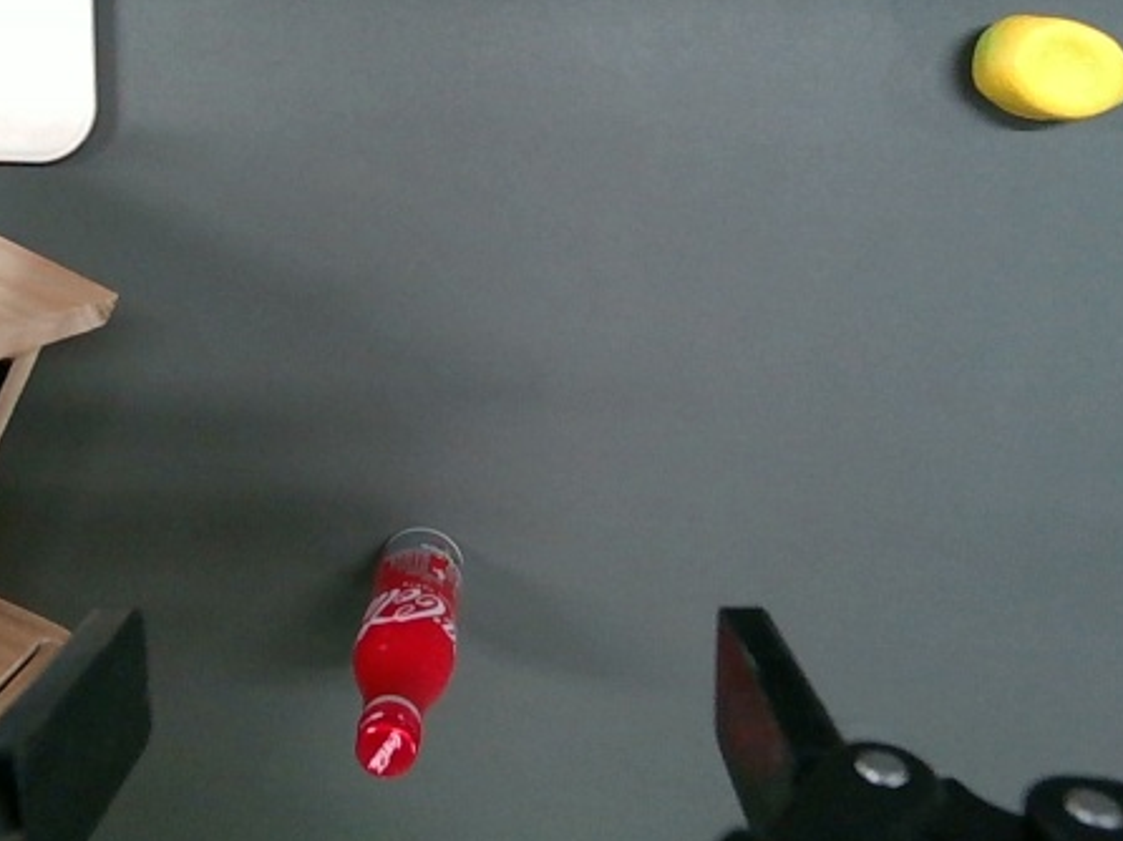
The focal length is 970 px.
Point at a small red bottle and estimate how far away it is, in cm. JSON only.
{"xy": [406, 633], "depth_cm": 48.5}
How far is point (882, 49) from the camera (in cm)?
55.8
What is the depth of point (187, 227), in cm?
57.7
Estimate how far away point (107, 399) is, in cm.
59.3
